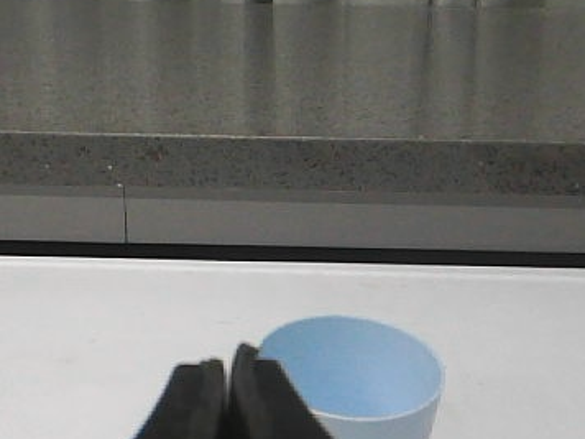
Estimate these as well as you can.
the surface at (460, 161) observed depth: 0.562 metres.
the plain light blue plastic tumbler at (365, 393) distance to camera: 0.368 metres.
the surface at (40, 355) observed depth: 0.462 metres.
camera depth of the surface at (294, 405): 0.104 metres.
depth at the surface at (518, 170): 0.565 metres.
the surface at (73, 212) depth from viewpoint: 0.582 metres.
